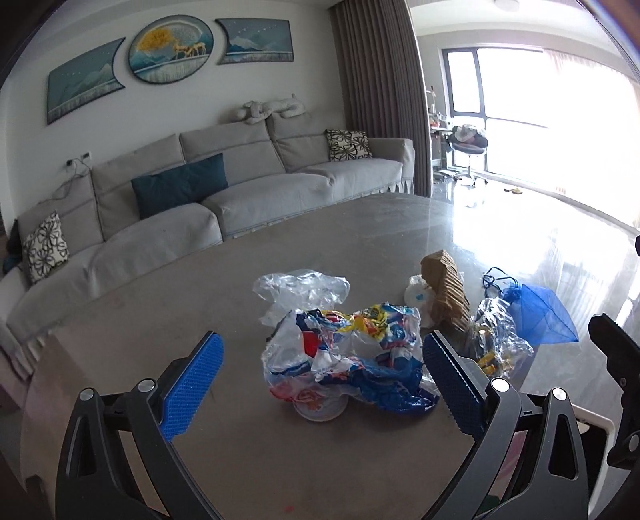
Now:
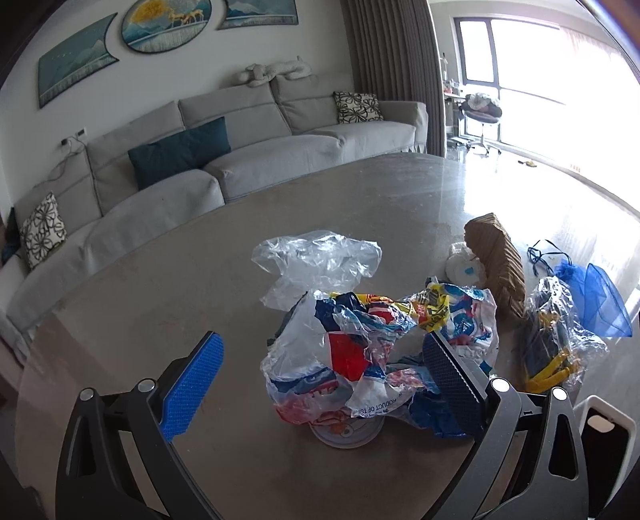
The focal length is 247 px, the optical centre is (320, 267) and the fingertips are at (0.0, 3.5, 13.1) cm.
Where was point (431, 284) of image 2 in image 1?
[374, 305]
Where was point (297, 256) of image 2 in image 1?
[286, 288]
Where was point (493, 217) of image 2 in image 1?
[441, 253]
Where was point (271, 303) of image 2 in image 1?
[267, 322]
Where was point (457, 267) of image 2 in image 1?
[411, 295]
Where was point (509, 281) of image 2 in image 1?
[446, 303]
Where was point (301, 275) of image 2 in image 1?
[289, 302]
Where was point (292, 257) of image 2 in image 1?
[282, 288]
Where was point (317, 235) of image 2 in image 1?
[301, 273]
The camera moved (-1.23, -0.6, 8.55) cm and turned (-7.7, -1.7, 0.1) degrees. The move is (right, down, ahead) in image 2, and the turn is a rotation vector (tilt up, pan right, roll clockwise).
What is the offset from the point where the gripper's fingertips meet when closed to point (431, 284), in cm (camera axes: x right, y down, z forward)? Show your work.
Same point in image 1: (374, 305)
Lens distortion: too large to triangulate
Estimated depth ≈ 14.3 cm
Right of the camera ≈ 6.9 cm
Down from the camera ≈ 1.1 cm
Offset = (right, down, depth) − fingertips = (6.9, 1.1, 14.3) − (0.0, 3.5, 13.1) = (6.9, -2.4, 1.2) cm
If I closed now, would that point be between the fingertips? no
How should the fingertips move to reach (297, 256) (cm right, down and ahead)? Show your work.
Same point in image 1: (286, 288)
Lens distortion: small
Without the rotation = (286, 288) rotated by (7.7, 1.7, -0.1) degrees = (294, 255)
Disparity in x = 294 − 297 = -3 px, too small to triangulate
Estimated depth ≈ 21.3 cm
Right of the camera = (x − centre x) × depth / focal length = (297 − 320) × 21.3 / 247 = -2.0 cm
Down from the camera = (y − centre y) × depth / focal length = (256 − 267) × 21.3 / 247 = -0.9 cm
Offset = (right, down, depth) − fingertips = (-2.0, -0.9, 21.3) − (0.0, 3.5, 13.1) = (-2.0, -4.4, 8.2) cm
If I closed now, would that point be between the fingertips? no
